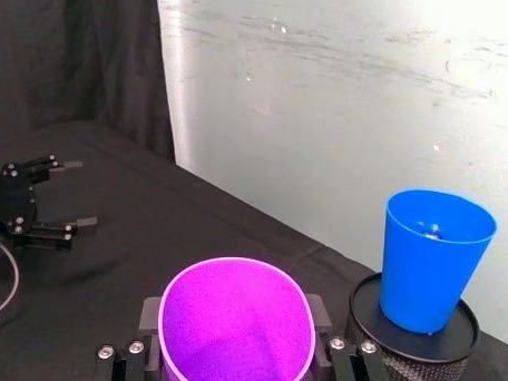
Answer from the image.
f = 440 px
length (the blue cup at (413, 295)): 9.4 centimetres
